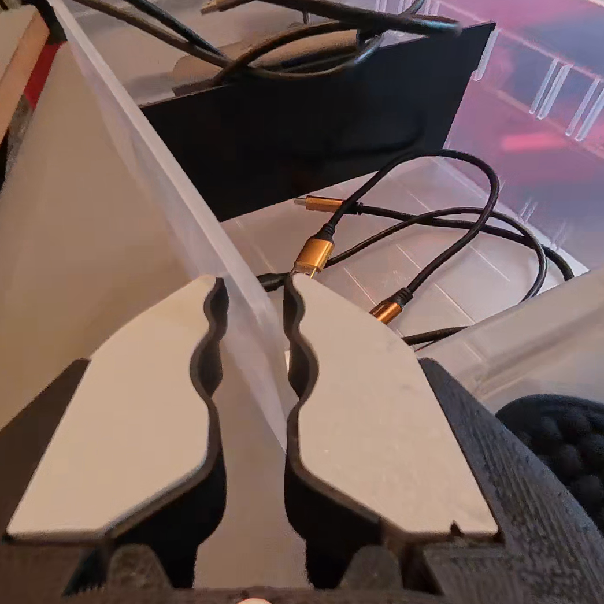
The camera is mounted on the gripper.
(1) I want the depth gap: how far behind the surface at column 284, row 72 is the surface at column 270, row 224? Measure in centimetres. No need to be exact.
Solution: About 7 cm.
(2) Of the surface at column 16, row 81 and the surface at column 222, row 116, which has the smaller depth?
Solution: The surface at column 222, row 116.
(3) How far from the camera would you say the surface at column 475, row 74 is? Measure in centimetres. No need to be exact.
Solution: About 27 cm.
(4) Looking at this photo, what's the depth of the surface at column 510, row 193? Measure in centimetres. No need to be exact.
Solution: About 28 cm.
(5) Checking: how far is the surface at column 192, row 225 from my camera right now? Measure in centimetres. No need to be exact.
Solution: About 15 cm.
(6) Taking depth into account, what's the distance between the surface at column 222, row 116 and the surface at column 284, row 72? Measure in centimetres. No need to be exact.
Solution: About 3 cm.
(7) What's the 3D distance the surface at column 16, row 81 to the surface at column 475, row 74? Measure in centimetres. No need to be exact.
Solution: About 53 cm.
